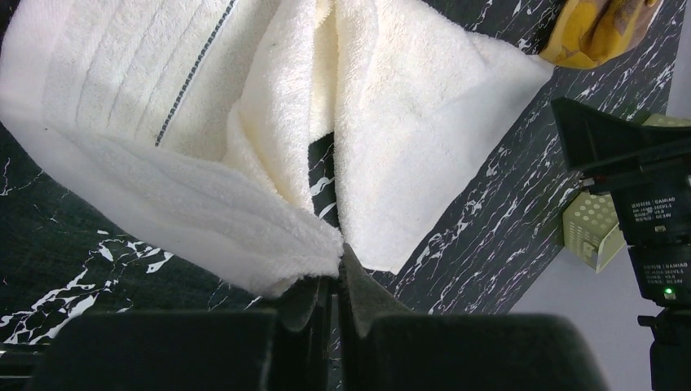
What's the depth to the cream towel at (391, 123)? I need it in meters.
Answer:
Roughly 0.291 m from the viewpoint.
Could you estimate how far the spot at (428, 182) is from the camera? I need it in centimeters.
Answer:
I'd estimate 36.9 cm.
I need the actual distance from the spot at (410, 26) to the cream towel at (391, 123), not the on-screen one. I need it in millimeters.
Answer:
About 74 mm apart.
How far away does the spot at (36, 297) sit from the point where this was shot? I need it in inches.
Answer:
The spot at (36, 297) sits about 8.2 in away.
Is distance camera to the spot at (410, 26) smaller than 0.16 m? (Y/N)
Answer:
N
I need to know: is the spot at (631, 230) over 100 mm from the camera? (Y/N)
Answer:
Y
